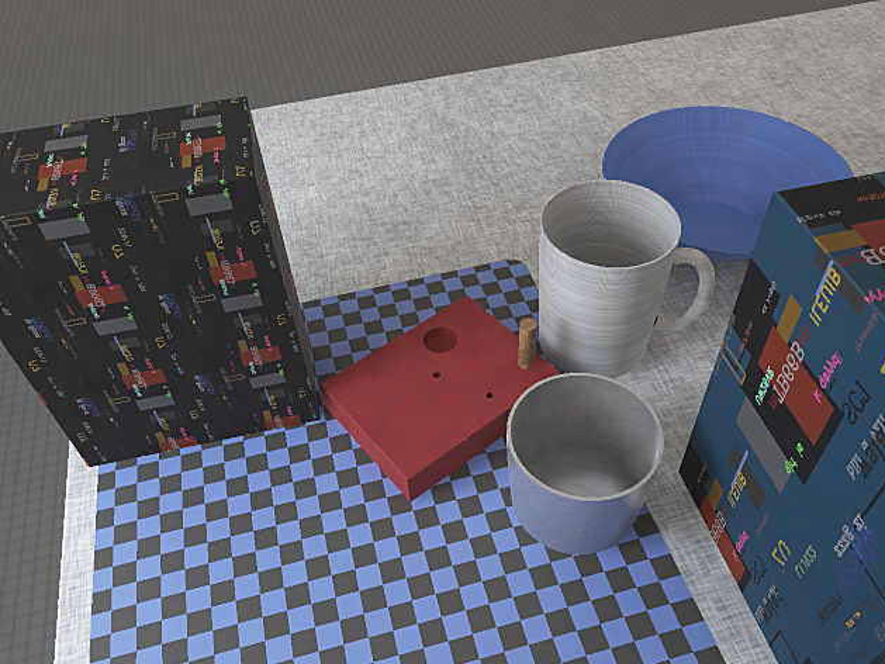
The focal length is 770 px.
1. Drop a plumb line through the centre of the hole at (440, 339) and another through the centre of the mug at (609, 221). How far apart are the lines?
5 in
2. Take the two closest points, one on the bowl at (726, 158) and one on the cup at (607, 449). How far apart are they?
6 in
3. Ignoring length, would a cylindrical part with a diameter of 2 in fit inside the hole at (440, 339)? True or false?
false
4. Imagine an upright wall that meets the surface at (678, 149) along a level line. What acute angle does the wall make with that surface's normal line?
46°
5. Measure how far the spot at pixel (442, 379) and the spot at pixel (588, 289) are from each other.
5 in
